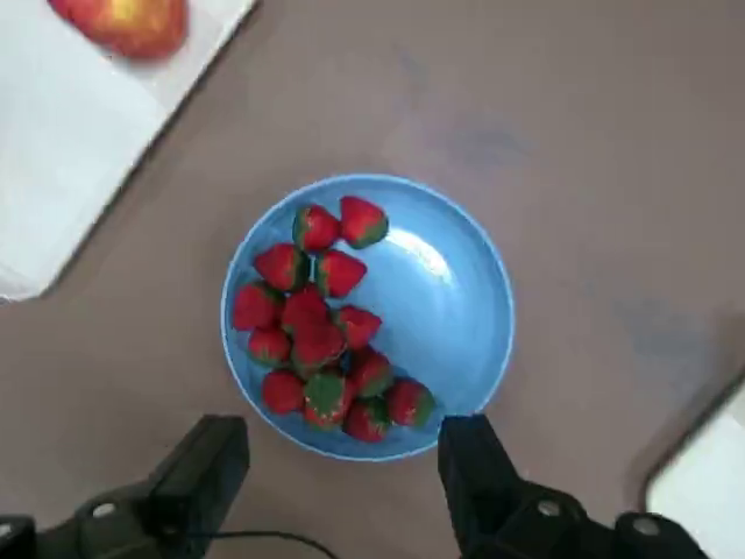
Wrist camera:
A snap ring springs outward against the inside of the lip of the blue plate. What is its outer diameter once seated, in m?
0.190

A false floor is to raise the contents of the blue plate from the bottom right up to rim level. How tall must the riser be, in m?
0.022

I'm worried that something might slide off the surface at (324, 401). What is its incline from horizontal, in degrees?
32

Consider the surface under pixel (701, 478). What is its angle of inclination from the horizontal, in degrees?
0

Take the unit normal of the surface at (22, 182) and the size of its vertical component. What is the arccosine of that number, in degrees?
0

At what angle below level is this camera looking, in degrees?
82

